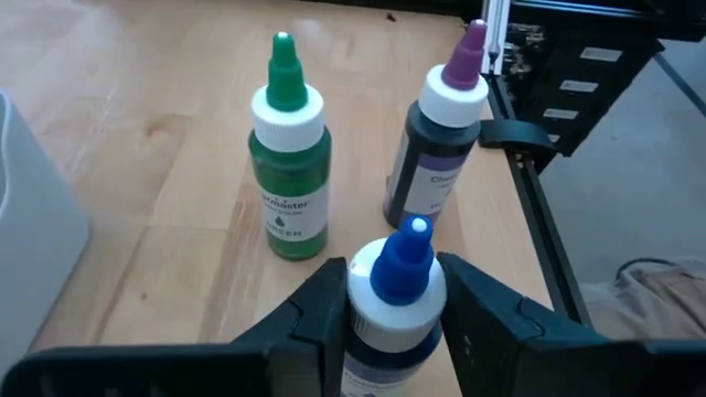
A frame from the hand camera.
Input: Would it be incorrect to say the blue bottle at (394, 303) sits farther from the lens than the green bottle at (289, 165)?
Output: yes
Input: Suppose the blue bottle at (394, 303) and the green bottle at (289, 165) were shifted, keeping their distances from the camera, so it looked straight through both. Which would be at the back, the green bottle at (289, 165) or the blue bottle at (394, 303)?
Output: the green bottle
